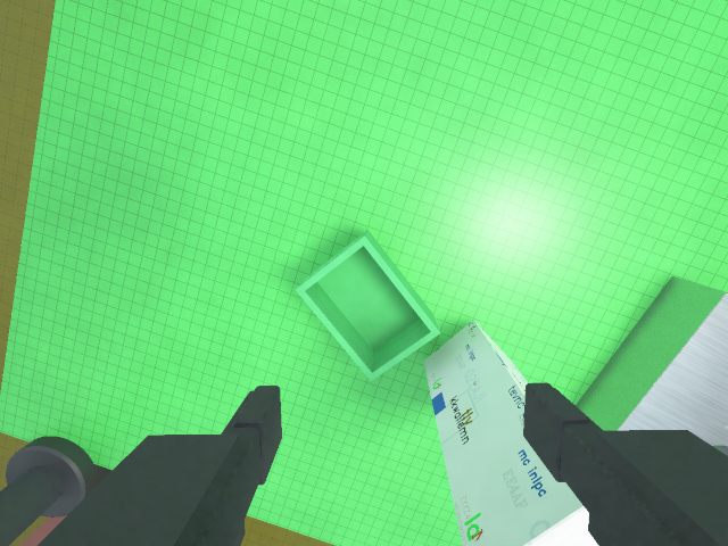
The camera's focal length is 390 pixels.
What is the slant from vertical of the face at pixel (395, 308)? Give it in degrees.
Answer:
90 degrees
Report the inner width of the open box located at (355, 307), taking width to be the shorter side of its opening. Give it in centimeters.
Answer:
6.3 cm
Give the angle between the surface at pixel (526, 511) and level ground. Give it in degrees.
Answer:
90 degrees
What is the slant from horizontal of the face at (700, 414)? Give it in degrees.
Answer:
0 degrees
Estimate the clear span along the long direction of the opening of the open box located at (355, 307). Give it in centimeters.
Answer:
9.2 cm
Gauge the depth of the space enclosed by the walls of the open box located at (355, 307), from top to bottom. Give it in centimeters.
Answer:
4.6 cm
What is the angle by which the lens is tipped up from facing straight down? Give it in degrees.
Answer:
12 degrees
